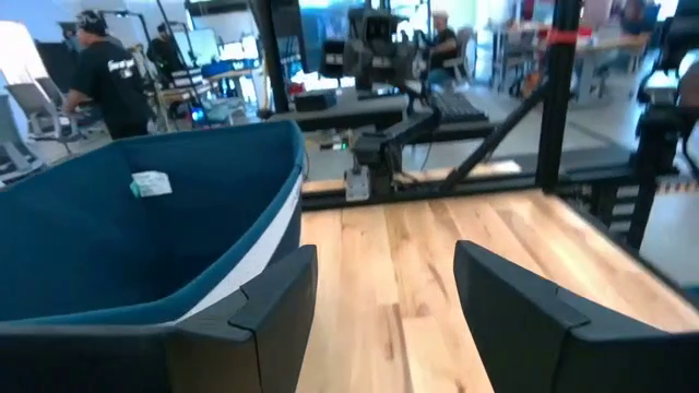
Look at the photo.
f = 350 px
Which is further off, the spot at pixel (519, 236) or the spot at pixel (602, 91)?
The spot at pixel (602, 91).

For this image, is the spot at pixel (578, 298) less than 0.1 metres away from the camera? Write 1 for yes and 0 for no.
1

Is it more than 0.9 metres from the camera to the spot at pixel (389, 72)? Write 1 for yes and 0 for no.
0

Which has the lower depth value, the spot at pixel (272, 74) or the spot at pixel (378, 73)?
The spot at pixel (378, 73).

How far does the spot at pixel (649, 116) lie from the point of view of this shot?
Around 0.758 metres.

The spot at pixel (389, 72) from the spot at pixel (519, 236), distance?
Around 0.371 metres.

